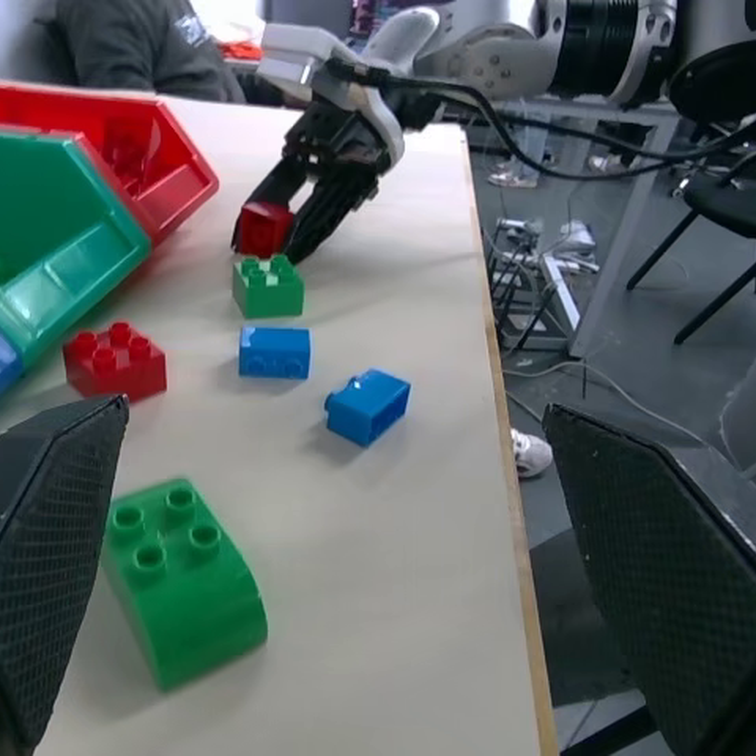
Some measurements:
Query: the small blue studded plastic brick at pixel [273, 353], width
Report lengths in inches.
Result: 1 inch
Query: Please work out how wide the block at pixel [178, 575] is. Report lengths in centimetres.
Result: 3 centimetres
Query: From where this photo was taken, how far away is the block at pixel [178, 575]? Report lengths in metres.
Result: 0.16 metres
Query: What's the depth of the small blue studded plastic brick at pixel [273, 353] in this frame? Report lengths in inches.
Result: 11 inches
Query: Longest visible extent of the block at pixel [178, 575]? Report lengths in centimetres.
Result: 5 centimetres
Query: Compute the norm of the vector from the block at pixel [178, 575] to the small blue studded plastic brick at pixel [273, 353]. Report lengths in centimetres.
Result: 13 centimetres
